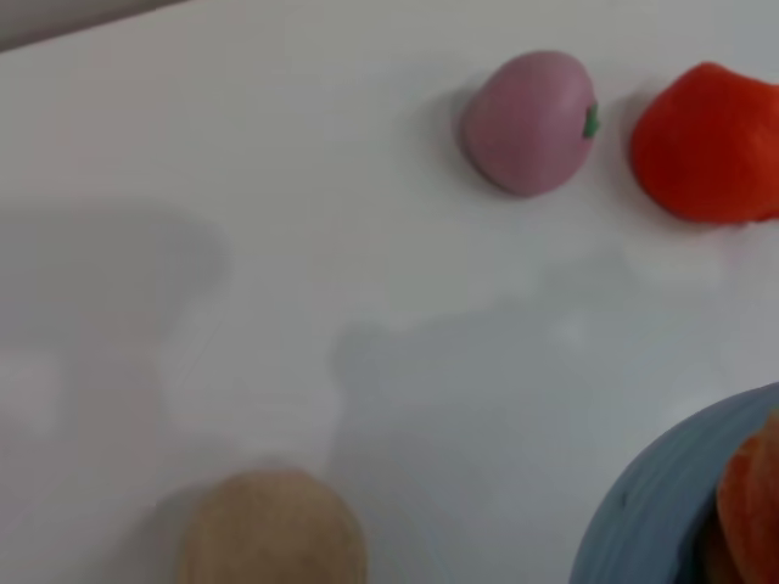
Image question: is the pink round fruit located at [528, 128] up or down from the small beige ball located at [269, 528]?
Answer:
up
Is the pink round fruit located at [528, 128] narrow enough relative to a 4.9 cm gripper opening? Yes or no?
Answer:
no
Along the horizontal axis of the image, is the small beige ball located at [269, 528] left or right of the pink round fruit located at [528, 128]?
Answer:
left
